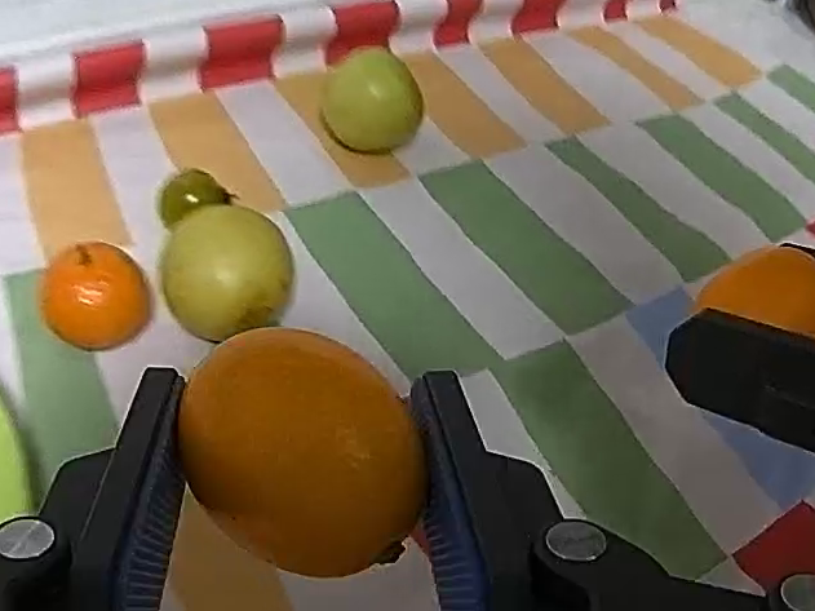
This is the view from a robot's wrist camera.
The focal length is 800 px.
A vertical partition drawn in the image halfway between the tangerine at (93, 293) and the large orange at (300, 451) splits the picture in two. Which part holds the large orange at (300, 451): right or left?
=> right
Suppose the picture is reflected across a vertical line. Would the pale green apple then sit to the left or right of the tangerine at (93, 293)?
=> left
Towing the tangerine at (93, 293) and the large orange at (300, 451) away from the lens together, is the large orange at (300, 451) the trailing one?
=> yes
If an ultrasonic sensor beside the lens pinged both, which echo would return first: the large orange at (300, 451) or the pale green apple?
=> the large orange
